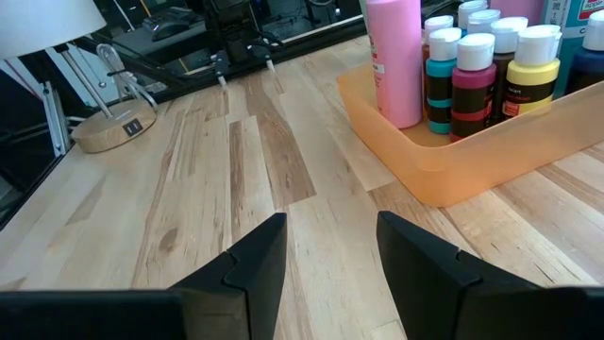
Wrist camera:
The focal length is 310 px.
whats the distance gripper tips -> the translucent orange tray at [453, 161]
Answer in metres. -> 0.141 m.
